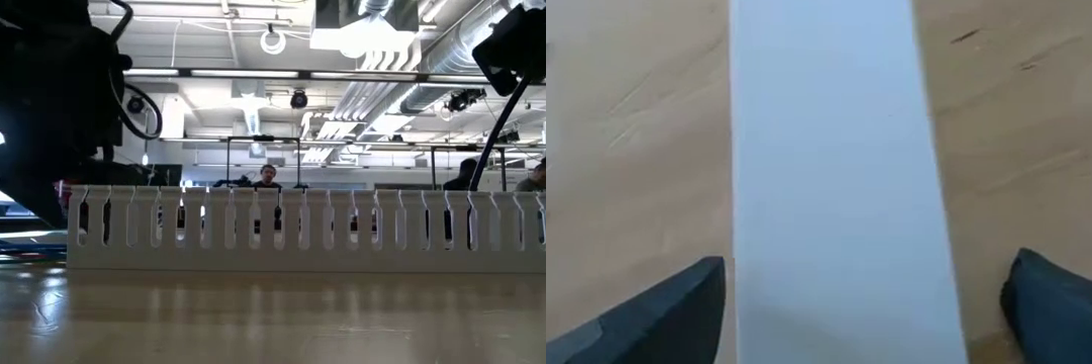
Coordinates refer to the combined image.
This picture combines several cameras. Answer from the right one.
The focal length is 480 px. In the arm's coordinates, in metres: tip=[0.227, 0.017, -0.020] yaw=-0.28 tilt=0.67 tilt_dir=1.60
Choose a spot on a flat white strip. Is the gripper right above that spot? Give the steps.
Flat white strip: at (840, 193)
Going straight down, the gripper lands at: (865, 280)
Error right in the image ≈ -0.003 m
Error up in the image ≈ 0.018 m
Image right, in the arm's axes = (cos(yaw), sin(yaw)) = (cos(-0.28), sin(-0.28)) = (0.961, -0.276)
Image up, in the arm's axes = (-sin(yaw), cos(yaw)) = (0.276, 0.961)
Move = error right × image right + error up × image up = -0.003 × (0.961, -0.276) + 0.018 × (0.276, 0.961) = (0.002, 0.018) m
Goal = tip + move = (0.227, 0.017) + (0.002, 0.018) = (0.229, 0.035) m
Distance to move = √(0.002² + 0.018²) = 0.018 m
Lined up (within 0.02 m)? 0.018 < 0.02, so yes
